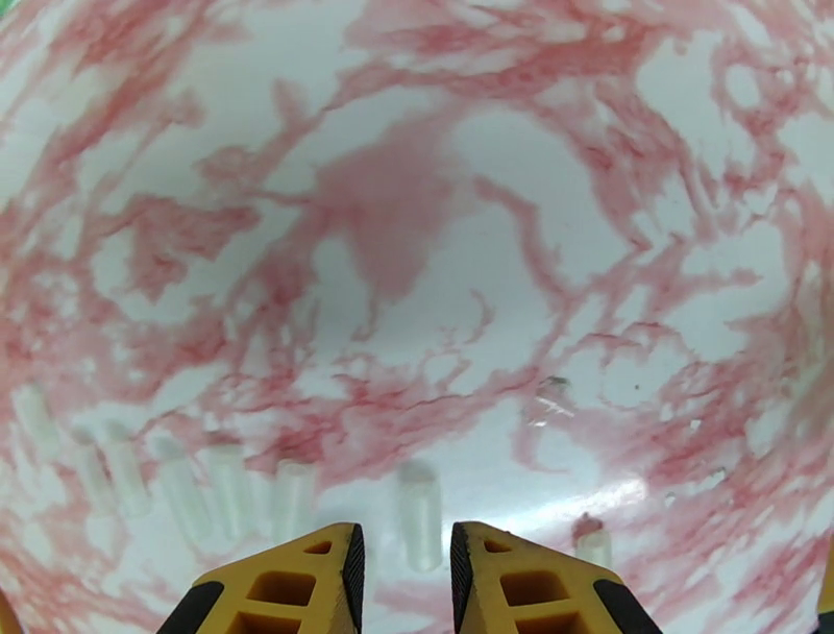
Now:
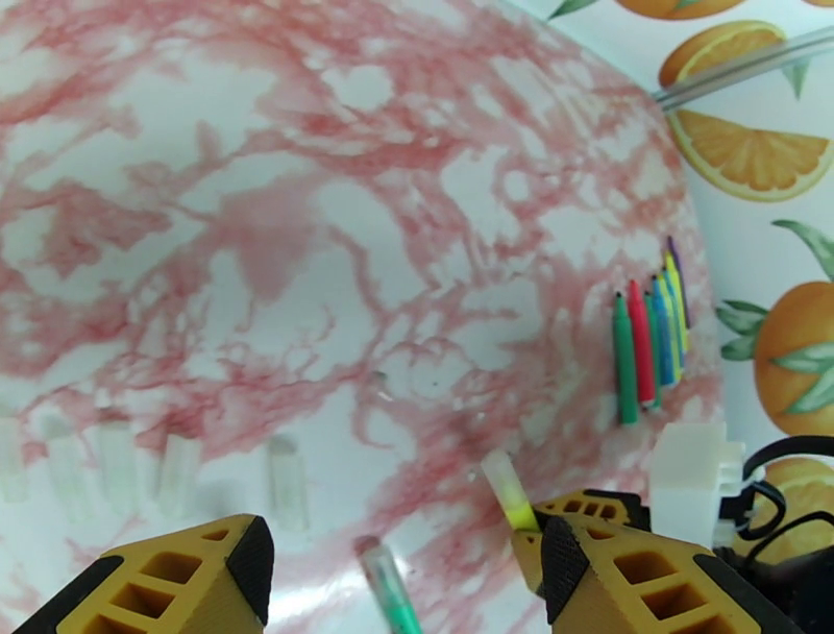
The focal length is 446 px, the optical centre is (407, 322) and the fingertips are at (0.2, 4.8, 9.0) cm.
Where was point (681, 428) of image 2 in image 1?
out of view
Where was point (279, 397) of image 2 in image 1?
[416, 417]
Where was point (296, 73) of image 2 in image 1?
out of view
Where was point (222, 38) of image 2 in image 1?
out of view
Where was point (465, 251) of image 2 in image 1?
[684, 189]
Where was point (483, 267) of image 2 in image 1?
[710, 210]
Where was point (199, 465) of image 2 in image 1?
[320, 491]
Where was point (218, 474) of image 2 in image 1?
[342, 501]
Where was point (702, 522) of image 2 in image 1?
out of view
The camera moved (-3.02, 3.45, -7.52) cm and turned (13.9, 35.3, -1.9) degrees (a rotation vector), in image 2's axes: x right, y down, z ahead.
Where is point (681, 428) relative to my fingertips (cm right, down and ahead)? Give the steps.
In image 1: out of view, so can't triangulate
Depth ~ 15.7 cm
Right of the camera ~ 11.7 cm
Down from the camera ~ 4.5 cm
Offset = (right, down, depth) - fingertips = (11.7, 4.5, 15.7) - (0.2, 4.8, 9.0) = (11.5, -0.3, 6.7) cm
Between the fingers? no
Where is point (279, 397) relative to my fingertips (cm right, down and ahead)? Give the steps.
In image 1: (416, 417)
Lens distortion: small
Corrected for the turn = (416, 417) rotated by (-13.9, -35.3, 1.9) degrees = (80, 574)
Parallax in x = 80 - 279 = -199 px
Pixels from centre = 80 - 407 = -327 px
Depth = (focal length * move right - pixels from centre * move ahead) / parallax = (446 * (-3.02) - (-327) * (-7.52)) / (-199) = (-1346.92 - 2459.04) / (-199) = -3805.96 / (-199) = 19.1 cm
Right of the camera ~ -5.7 cm
Down from the camera ~ 3.3 cm
Offset = (right, down, depth) - fingertips = (-5.7, 3.3, 19.1) - (0.2, 4.8, 9.0) = (-5.9, -1.5, 10.1) cm
Between the fingers? no
